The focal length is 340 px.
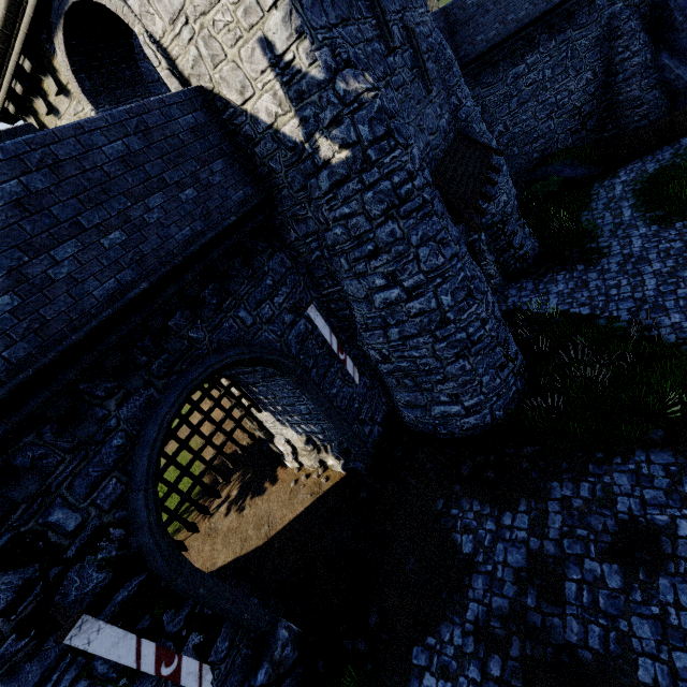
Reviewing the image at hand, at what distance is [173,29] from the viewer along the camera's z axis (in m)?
7.08

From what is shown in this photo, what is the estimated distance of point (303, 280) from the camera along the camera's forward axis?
398 inches

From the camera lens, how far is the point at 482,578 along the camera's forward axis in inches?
299

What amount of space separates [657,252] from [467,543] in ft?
39.1

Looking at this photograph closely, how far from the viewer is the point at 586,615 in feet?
20.8

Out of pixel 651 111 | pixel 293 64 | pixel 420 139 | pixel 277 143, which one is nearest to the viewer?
pixel 293 64

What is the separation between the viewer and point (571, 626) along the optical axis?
20.8ft

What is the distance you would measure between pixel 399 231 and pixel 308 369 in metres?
4.47

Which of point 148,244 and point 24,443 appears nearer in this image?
point 24,443

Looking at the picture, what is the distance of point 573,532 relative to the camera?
735 cm

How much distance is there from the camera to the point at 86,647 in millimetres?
4512

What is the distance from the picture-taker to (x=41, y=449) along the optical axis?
5121mm

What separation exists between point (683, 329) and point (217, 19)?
13.5 metres

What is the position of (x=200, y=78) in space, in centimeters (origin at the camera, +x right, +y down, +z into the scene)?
(-315, -582, 755)

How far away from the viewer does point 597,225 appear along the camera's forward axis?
15.1 meters

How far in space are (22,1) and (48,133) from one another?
17.8ft

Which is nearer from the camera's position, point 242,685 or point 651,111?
point 242,685

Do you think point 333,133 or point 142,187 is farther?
point 333,133

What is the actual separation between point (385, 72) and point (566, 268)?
10182 millimetres

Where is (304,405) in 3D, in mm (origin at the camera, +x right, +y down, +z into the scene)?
(-1211, 1908, 10617)

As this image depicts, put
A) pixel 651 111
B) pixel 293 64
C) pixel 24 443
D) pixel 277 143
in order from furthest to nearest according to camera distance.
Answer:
pixel 651 111 > pixel 277 143 > pixel 293 64 > pixel 24 443

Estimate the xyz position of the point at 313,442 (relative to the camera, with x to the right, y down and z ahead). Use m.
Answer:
(-1.04, 3.51, 12.13)

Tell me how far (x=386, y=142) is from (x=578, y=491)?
8.91 metres
